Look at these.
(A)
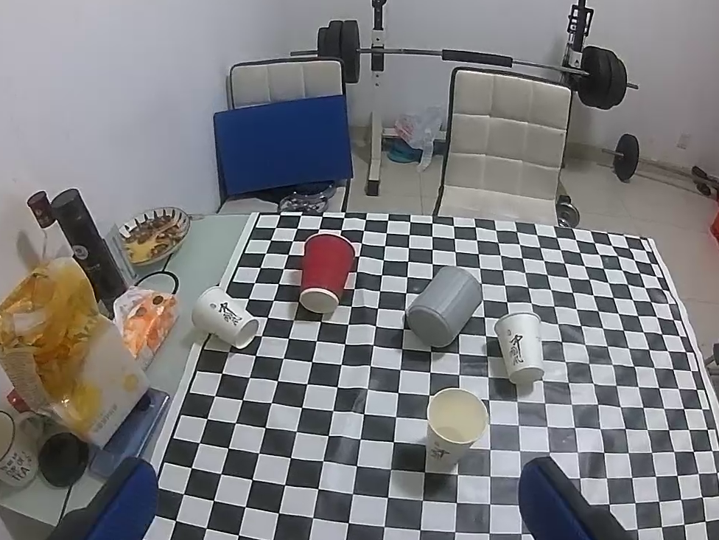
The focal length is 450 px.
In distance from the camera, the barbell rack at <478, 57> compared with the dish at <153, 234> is farther.
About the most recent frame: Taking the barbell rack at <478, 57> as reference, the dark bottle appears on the left side in the photo.
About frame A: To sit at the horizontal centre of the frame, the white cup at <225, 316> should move right.
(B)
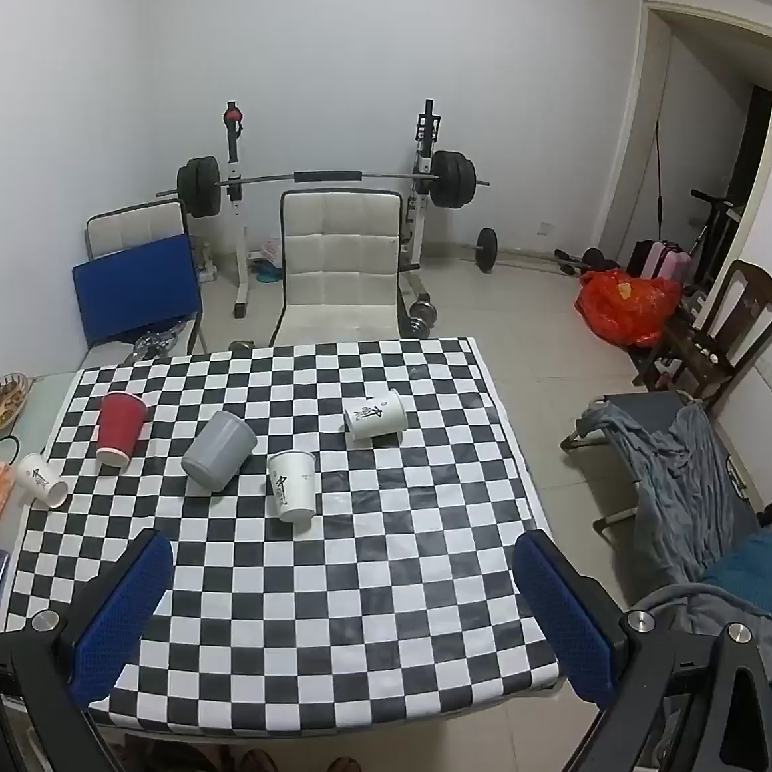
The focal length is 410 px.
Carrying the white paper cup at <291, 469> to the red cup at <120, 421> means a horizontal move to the left in the frame.
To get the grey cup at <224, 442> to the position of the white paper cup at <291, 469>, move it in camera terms 102 millimeters to the right, 36 millimeters down and 19 millimeters back.
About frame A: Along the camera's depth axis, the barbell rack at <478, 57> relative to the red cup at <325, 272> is farther.
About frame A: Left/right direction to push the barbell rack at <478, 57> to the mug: left.
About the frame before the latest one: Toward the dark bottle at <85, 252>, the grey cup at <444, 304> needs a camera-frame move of 553 millimeters to the left, 86 millimeters up and 1 millimeter forward.
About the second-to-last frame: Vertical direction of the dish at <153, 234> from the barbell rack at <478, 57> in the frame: down
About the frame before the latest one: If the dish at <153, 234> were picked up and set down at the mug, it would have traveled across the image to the left.
